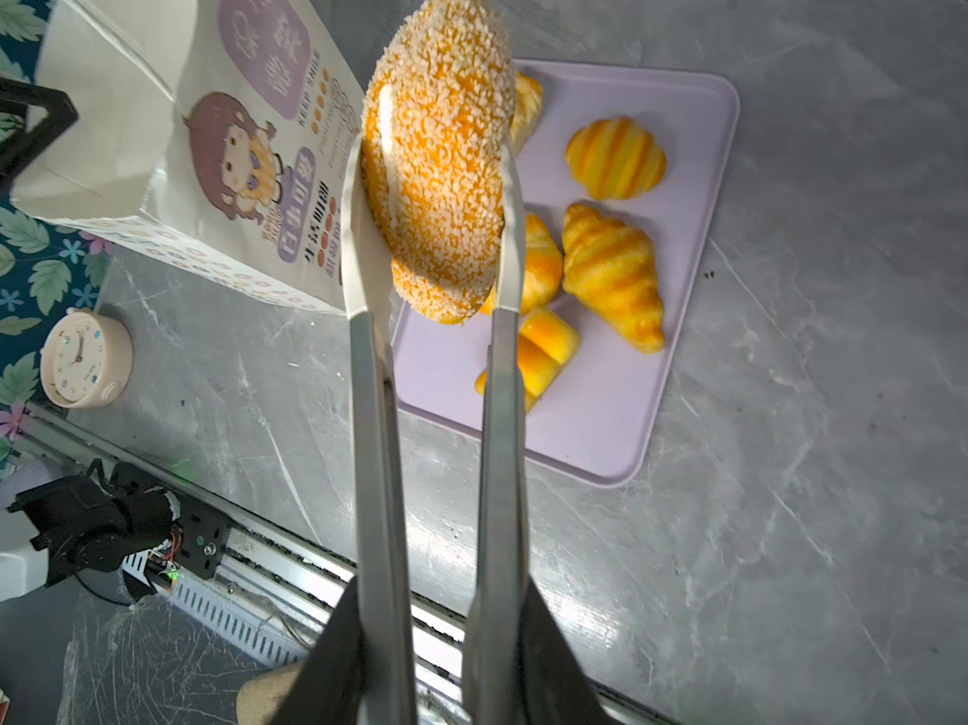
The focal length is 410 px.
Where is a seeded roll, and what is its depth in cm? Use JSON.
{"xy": [439, 173], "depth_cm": 14.0}
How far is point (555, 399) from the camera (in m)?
0.411
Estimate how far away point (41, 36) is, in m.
0.550
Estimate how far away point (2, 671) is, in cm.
56.7
